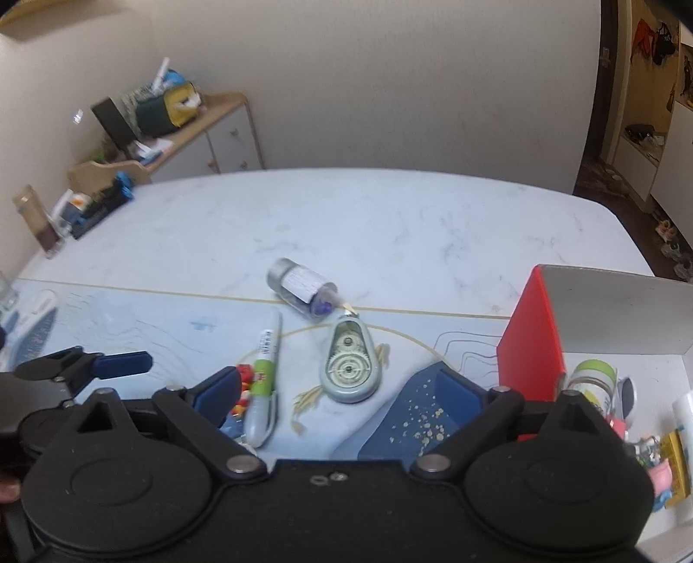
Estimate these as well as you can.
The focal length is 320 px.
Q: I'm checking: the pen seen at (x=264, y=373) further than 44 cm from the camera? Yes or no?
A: no
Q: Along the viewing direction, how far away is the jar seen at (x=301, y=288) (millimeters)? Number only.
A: 303
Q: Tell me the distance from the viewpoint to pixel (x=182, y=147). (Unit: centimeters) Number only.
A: 73.2
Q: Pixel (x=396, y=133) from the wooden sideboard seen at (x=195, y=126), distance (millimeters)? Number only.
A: 683
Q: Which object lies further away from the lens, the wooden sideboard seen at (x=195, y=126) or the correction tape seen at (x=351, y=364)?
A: wooden sideboard
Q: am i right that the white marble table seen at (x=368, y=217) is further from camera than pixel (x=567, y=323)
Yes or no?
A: yes
